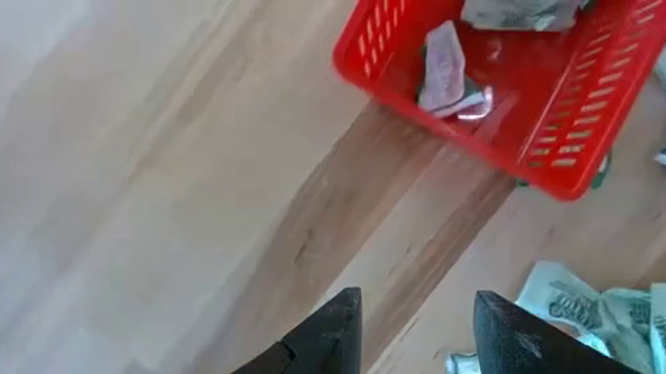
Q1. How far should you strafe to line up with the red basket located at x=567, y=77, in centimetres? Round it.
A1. Right 8 centimetres

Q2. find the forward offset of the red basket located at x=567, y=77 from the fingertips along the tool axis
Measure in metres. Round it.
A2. 0.14 metres

